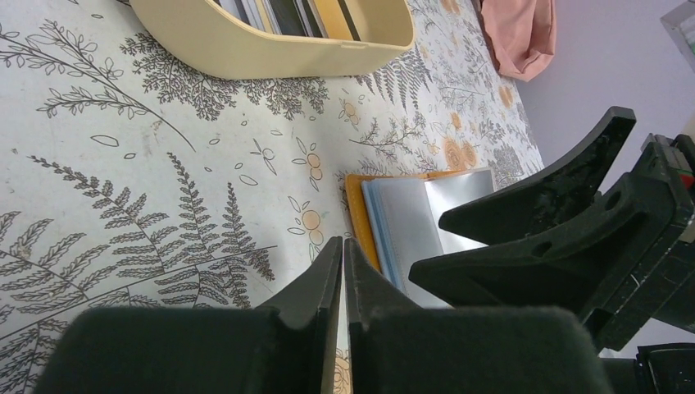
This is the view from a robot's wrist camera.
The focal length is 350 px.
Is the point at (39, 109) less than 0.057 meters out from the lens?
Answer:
No.
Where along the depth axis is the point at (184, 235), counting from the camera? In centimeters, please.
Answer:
14.1
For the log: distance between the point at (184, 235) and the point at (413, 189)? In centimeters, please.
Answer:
16.0
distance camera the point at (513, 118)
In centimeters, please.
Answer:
57.2
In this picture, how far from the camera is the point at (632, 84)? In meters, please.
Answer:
0.579
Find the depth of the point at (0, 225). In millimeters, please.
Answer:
103
